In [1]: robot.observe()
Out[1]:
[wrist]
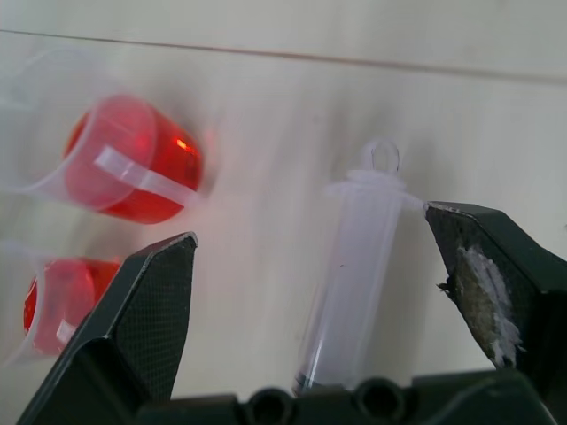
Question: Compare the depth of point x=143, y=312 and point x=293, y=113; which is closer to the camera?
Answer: point x=143, y=312

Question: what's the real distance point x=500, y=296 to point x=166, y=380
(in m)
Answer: about 0.069 metres

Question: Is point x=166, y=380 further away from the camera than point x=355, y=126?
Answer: no

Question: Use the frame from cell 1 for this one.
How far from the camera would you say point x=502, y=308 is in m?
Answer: about 0.067 metres

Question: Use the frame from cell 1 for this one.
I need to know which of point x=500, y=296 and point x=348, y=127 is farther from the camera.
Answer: point x=348, y=127

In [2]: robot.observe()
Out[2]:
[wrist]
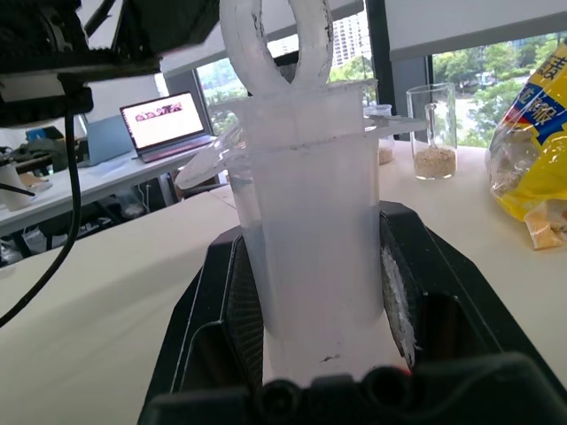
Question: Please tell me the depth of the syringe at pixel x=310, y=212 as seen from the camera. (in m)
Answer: about 0.071 metres

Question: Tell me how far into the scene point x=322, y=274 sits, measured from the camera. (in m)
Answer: about 0.077 metres

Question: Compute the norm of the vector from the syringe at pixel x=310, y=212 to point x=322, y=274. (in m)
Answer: about 0.015 metres

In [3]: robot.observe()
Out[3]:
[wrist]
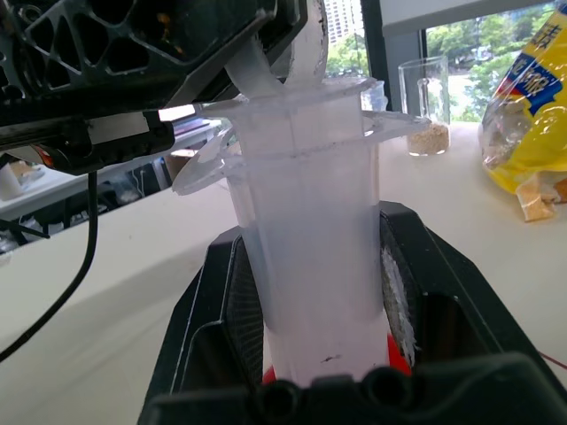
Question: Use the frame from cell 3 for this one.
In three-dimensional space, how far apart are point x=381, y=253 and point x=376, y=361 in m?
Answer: about 0.031 metres

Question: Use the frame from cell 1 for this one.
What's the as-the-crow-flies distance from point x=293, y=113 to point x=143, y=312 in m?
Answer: about 0.178 metres

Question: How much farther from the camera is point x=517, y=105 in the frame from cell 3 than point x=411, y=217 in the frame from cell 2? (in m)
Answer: 0.259 metres

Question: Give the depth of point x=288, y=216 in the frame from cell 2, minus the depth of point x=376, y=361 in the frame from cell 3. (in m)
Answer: -0.020 metres

